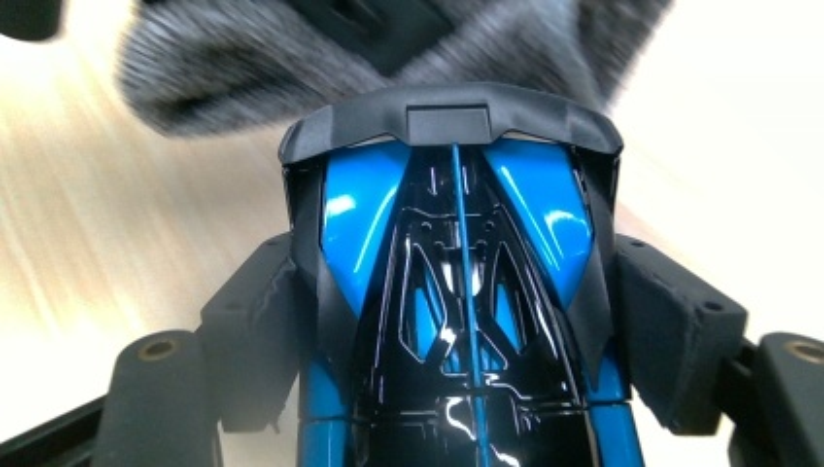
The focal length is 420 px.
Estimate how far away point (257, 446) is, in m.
0.14
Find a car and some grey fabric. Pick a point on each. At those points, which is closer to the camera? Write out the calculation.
Car: at (457, 292), depth ≈ 7.4 cm
Grey fabric: at (243, 67), depth ≈ 10.8 cm
Comparison: 7.4 < 10.8
Answer: car
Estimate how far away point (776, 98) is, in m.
0.20
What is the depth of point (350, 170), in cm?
7.9
